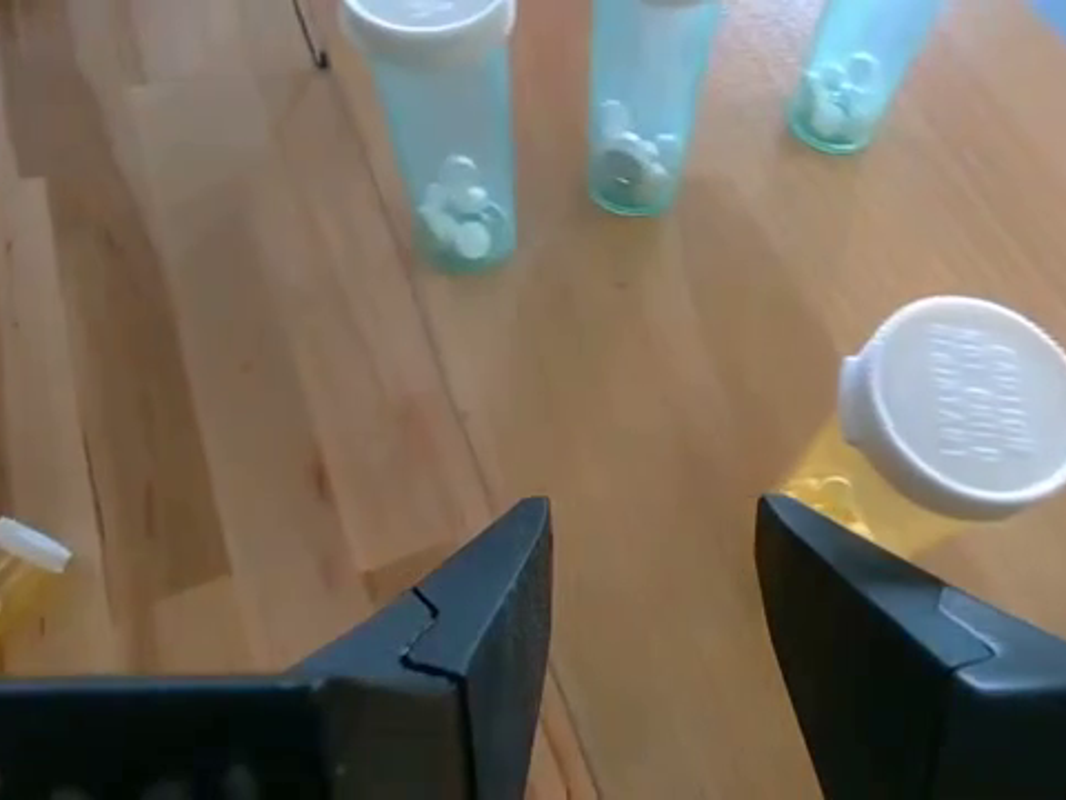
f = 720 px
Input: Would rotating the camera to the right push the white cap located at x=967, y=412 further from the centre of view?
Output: No
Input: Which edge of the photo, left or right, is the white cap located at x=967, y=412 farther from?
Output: Left
